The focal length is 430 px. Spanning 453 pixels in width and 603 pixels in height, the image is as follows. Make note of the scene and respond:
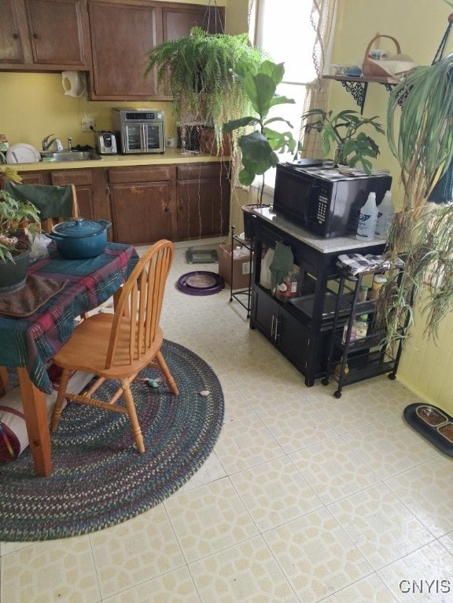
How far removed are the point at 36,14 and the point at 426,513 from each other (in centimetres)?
412

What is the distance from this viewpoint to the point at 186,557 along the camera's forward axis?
1543 millimetres

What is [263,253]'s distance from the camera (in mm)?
2828

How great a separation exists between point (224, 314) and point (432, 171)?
1.83 meters

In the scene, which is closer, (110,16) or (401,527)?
(401,527)

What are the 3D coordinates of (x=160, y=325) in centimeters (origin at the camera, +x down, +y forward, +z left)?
(16, 292, 44)

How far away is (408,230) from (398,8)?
1.20 m

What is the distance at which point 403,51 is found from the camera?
2.15m

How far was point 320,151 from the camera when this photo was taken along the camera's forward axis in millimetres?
2795

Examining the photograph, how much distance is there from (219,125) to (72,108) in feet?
5.89

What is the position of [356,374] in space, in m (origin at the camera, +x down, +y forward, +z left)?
(0.41, 2.41, -0.72)

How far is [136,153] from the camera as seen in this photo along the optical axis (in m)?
3.94

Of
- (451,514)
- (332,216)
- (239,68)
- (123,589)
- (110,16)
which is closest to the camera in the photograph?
(123,589)

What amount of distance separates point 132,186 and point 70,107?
0.97 metres

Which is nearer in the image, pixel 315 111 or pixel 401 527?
pixel 401 527

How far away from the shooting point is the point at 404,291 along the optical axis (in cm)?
194

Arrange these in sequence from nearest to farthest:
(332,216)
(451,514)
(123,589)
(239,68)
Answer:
(123,589) < (451,514) < (332,216) < (239,68)

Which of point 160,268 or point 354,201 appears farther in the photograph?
point 354,201

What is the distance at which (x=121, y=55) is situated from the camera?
3.65 m

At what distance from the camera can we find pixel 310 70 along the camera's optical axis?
2912 mm

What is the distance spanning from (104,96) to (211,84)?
1.45 m

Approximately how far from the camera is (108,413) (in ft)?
7.11

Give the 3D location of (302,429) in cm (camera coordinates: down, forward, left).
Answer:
(63, 212, -37)
